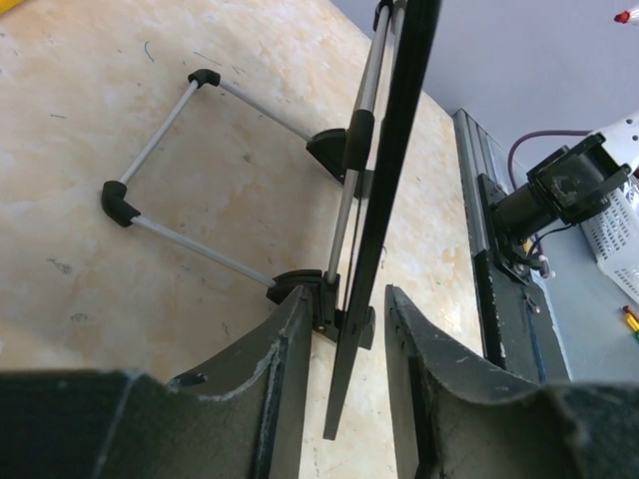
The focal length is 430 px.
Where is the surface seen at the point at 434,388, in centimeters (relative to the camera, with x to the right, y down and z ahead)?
(1.9, 2.4, 6.9)

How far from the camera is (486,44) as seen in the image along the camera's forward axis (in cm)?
71.0

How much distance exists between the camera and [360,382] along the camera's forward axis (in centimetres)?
27.1

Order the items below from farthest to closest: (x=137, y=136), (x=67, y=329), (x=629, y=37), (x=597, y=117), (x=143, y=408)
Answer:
(x=597, y=117)
(x=629, y=37)
(x=137, y=136)
(x=67, y=329)
(x=143, y=408)

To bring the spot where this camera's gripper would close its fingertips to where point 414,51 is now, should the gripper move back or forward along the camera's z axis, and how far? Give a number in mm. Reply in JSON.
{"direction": "back", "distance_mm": 75}

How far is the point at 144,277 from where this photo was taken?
219mm

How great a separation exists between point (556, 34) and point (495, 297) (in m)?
0.504

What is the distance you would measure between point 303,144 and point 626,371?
0.575 metres

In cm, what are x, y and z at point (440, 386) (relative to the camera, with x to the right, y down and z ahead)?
(2.0, 2.4, 6.8)

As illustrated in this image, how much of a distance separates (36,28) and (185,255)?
0.540ft

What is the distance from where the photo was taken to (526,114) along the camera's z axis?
77.4cm

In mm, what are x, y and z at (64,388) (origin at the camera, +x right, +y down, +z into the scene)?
(-20, 12, 36)

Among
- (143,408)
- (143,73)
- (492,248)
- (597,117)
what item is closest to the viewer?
(143,408)

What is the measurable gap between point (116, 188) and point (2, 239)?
5.6 cm

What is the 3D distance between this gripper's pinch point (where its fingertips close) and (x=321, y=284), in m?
0.094

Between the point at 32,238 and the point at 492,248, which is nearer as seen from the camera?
the point at 32,238

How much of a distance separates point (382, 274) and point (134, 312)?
7.86 inches

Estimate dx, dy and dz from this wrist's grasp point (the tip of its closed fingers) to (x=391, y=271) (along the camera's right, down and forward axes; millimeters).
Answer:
(52, 8, 212)

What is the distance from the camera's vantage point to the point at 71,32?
27.8 centimetres

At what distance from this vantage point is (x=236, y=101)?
1.155 feet

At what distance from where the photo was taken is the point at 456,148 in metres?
0.701

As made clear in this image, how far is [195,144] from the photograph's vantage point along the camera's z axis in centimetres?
29.5

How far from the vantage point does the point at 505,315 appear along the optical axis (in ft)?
1.432

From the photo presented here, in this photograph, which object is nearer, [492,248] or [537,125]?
[492,248]

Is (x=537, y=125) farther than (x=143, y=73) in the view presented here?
Yes

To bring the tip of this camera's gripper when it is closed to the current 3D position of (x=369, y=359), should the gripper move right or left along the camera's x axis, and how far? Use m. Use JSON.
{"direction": "right", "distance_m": 0.024}

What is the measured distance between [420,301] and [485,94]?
1.831 ft
